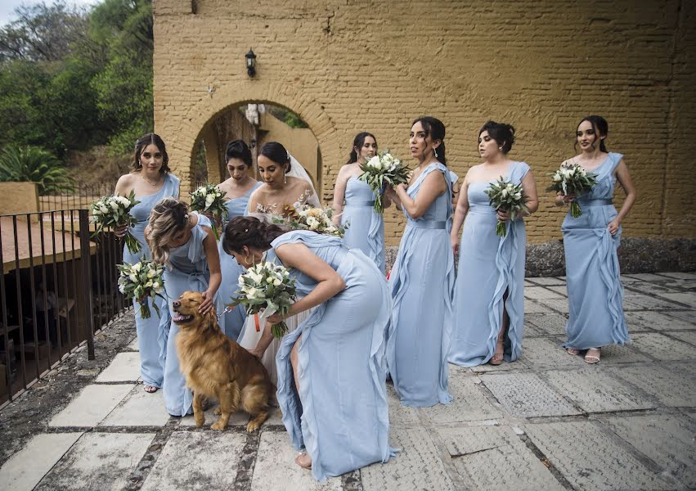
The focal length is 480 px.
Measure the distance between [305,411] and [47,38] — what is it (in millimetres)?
43884

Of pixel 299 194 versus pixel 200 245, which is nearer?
pixel 200 245

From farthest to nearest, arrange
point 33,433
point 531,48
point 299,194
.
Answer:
point 531,48
point 299,194
point 33,433

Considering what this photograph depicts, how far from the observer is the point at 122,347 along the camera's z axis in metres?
5.41

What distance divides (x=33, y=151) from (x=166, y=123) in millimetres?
12510

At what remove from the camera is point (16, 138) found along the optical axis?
86.0ft

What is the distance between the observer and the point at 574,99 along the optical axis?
9.33 meters

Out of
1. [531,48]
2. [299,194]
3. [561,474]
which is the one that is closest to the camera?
[561,474]

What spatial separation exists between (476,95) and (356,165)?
4.69 metres

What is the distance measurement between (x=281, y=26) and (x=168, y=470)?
8.33m

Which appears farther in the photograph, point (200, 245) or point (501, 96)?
point (501, 96)

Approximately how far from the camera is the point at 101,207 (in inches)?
154

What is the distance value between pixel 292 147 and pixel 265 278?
1862 centimetres

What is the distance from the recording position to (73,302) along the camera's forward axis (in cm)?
830

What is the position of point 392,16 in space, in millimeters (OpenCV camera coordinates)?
(857, -4357, 9094)

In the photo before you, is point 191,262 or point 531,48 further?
point 531,48

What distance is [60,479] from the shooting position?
2908mm

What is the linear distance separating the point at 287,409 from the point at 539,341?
11.5 ft

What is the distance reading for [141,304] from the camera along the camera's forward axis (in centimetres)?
362

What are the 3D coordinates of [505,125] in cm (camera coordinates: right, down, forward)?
(158, -120, 479)

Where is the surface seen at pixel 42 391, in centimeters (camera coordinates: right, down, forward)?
(-271, 129, 422)

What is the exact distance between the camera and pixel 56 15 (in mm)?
37281

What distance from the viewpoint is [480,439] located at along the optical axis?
3307 millimetres
